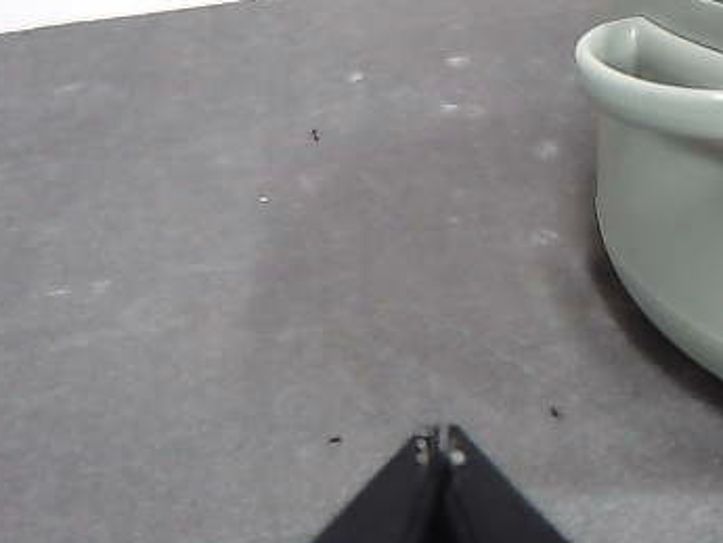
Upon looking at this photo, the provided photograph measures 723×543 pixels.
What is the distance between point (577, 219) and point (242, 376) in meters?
0.161

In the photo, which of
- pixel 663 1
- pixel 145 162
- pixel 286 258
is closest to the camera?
pixel 663 1

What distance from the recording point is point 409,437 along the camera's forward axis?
0.314m

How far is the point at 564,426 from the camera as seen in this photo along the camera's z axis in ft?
1.005

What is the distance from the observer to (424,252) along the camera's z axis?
408 millimetres

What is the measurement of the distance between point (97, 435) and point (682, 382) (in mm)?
201

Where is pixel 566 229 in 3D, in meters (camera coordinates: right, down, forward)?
(0.089, -0.018, 0.405)

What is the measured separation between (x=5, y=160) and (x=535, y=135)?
29.5 centimetres

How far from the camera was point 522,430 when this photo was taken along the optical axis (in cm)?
30.8

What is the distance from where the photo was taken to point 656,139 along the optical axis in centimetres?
26.7

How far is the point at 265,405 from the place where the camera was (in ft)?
1.108

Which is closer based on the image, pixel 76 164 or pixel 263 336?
pixel 263 336

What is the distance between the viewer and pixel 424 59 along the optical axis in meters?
0.592

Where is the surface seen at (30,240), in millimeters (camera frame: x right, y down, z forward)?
(-156, -15, 467)

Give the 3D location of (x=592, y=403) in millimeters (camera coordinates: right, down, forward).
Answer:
(77, 44, 314)

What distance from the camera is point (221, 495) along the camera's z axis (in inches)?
11.97

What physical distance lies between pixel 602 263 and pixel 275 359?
0.137 m

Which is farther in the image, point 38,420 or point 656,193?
point 38,420

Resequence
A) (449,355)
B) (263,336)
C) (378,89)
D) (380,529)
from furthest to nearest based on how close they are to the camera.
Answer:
(378,89)
(263,336)
(449,355)
(380,529)

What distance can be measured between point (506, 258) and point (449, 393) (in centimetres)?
8.5

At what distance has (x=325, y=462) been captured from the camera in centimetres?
31.0

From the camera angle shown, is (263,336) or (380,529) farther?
(263,336)

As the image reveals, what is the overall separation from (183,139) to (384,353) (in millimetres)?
242
